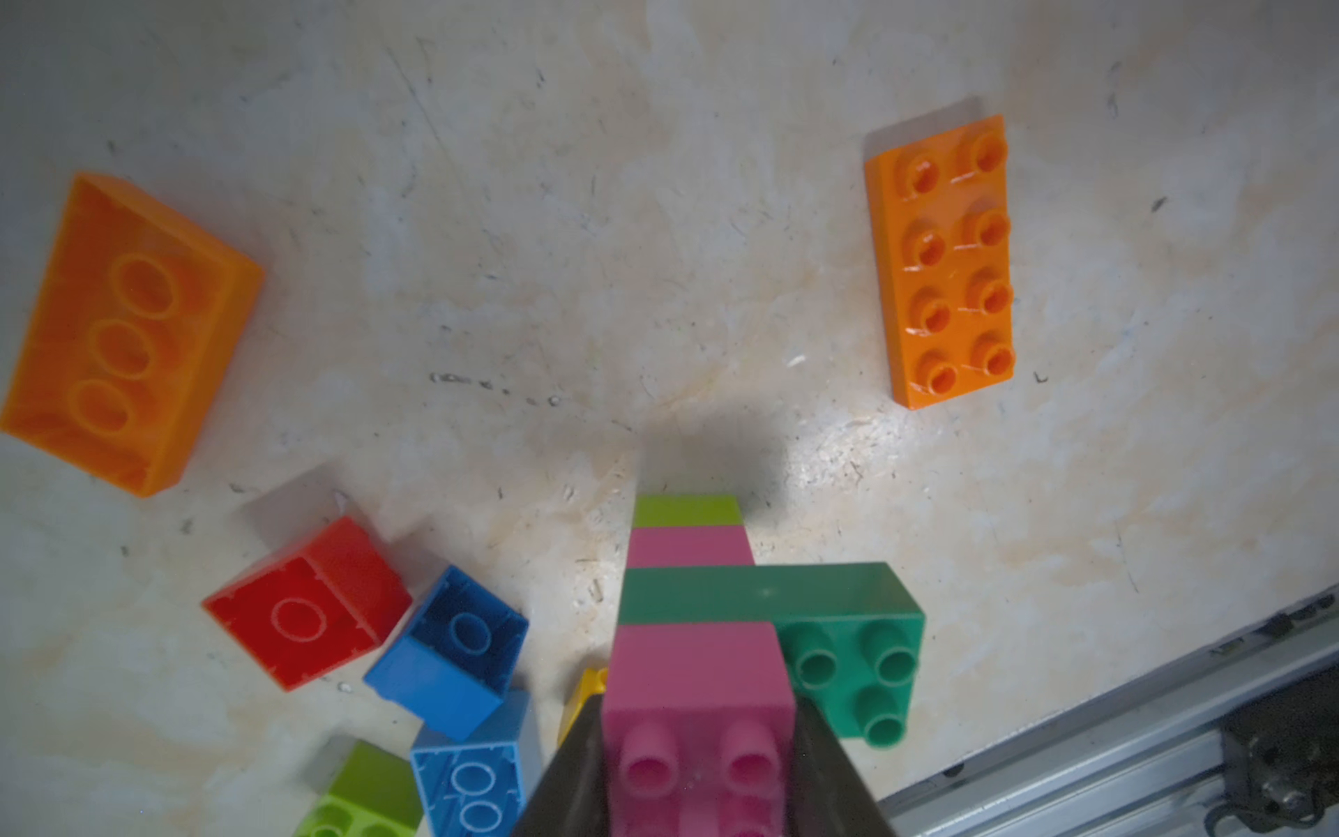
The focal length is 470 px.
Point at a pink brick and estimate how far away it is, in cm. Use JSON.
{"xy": [699, 699], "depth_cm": 7.5}
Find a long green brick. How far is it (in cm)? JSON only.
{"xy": [848, 620], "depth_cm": 9.1}
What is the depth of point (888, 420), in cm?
13.9
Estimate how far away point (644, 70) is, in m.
0.106
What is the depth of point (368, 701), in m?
0.156
